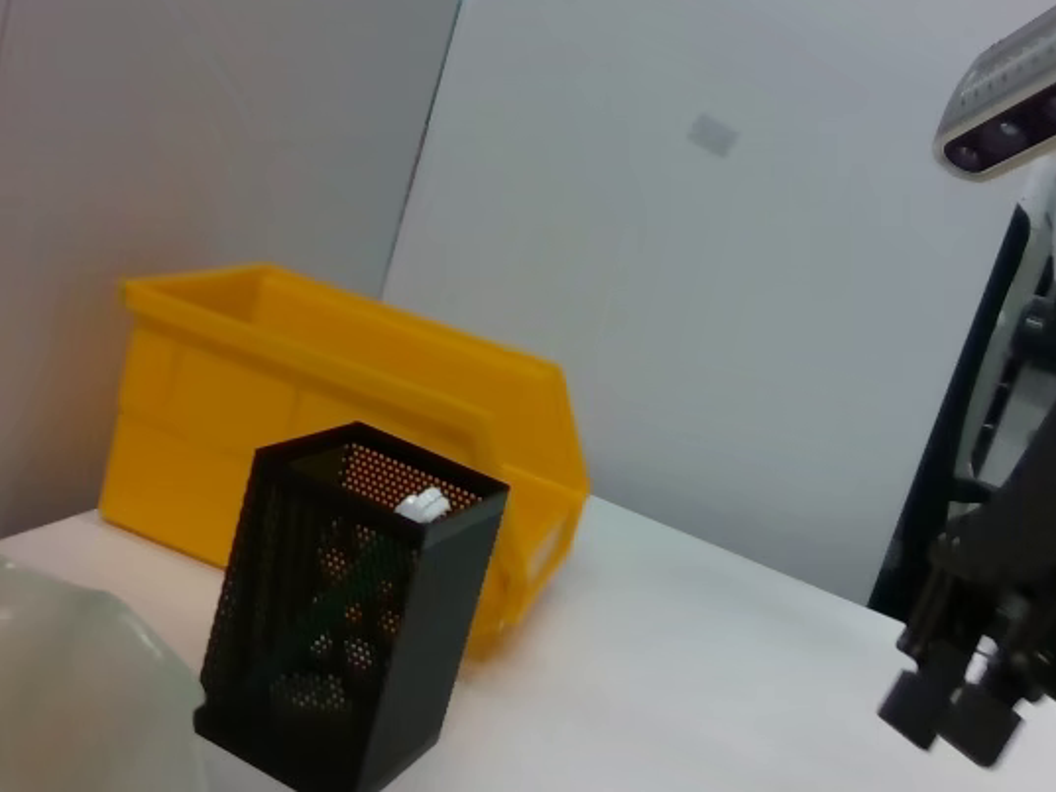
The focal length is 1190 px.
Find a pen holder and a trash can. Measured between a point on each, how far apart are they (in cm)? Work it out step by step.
Pen holder: at (347, 633), depth ≈ 40.6 cm
Trash can: at (187, 421), depth ≈ 54.9 cm
Gap across the image ≈ 10.8 cm
Depth gap = 54.9 - 40.6 = 14.3 cm
Total distance = √(gap across the image² + depth gap²) = √(10.8² + 14.3²) = 17.9 cm
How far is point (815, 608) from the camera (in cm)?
73.7
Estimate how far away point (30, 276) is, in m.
0.549
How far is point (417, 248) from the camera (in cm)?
87.8
